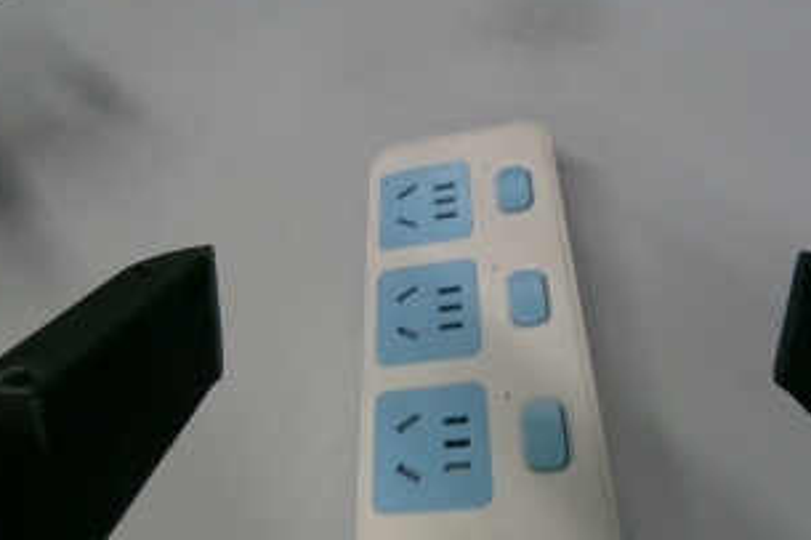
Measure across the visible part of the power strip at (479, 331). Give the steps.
Physical size ≈ 6.9 cm
Endpoints: (365, 331), (583, 331)
Size in the image = 583 - 365 = 218 px
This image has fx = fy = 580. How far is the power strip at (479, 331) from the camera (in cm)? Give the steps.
Distance from the camera = focal length * physical size / size in the image = 580 * 6.9 / 218 = 18.4 cm
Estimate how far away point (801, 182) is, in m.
0.208
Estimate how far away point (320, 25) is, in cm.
33.6
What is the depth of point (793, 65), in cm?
23.5
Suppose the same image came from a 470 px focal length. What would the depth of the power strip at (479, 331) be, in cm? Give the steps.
Distance from the camera = focal length * physical size / size in the image = 470 * 6.9 / 218 = 14.9 cm
